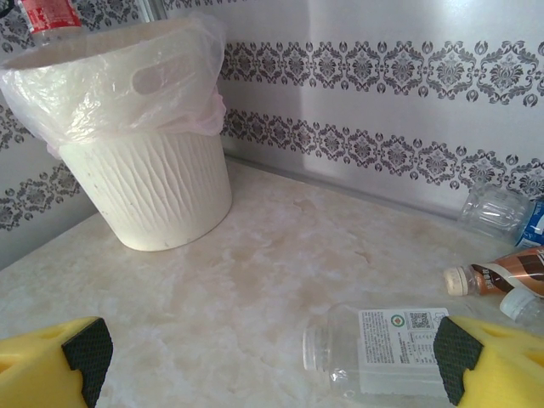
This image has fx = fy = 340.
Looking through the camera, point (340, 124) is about 22.1 in away.
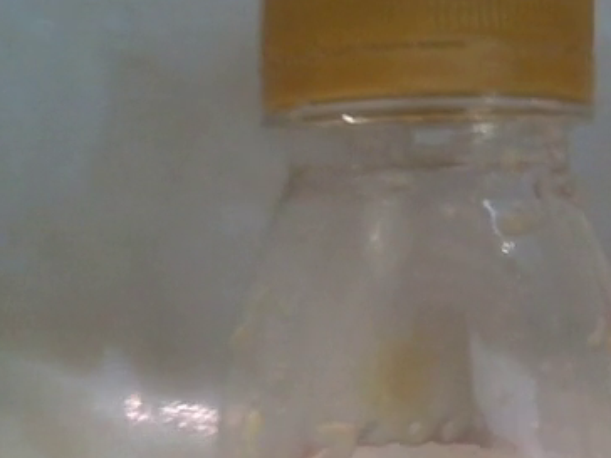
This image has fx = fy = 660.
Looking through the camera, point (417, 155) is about 3.8 in away.
